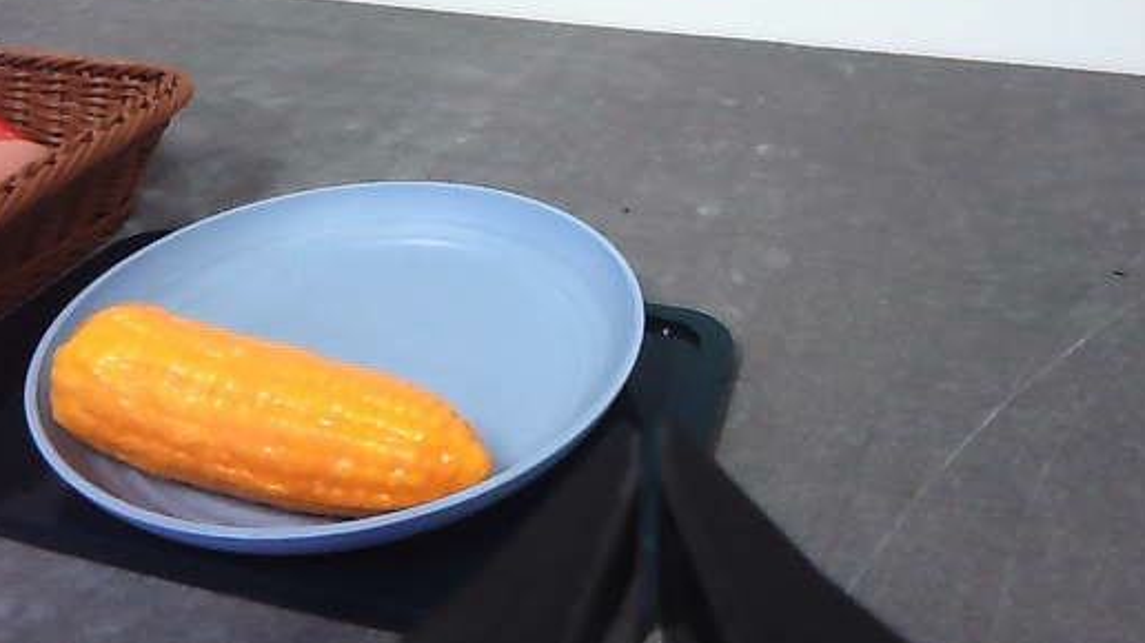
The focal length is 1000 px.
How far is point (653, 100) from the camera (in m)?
0.628
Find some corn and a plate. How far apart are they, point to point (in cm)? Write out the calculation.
Corn: at (205, 404), depth ≈ 28.4 cm
Plate: at (471, 291), depth ≈ 39.9 cm
Gap across the image ≈ 6.0 cm
Depth gap = 39.9 − 28.4 = 11.5 cm
Straight-line distance = √(gap across the image² + depth gap²) = √(6.0² + 11.5²) = 13.0 cm
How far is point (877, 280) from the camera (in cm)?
43.9
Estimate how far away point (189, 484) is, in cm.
29.5
